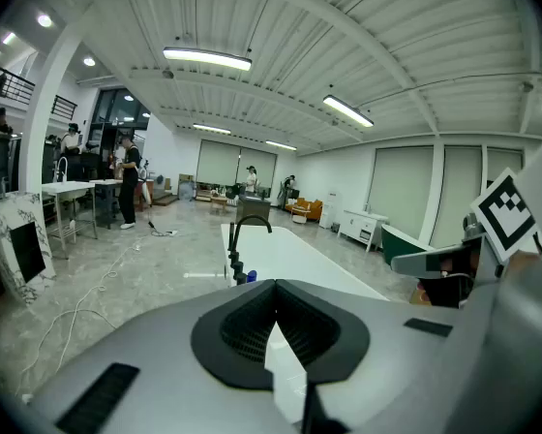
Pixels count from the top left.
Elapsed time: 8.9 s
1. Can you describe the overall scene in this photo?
A wide-angle view shows a large, bright indoor workspace with a white ribbed ceiling, strip lights and a shiny grey floor. Several people stand around the room near tables and equipment, and tall windows with blinds line the walls. Parts of a grey and black gripper fill the foreground.
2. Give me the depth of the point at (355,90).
173cm.
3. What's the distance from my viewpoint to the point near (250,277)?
42cm.
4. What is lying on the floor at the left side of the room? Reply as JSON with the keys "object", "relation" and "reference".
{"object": "white cable", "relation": "on", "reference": "floor"}
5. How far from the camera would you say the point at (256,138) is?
497cm.
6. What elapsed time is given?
8.9 s
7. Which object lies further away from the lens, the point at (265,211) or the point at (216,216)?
The point at (216,216).
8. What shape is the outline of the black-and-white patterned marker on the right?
Square, tilted like a diamond
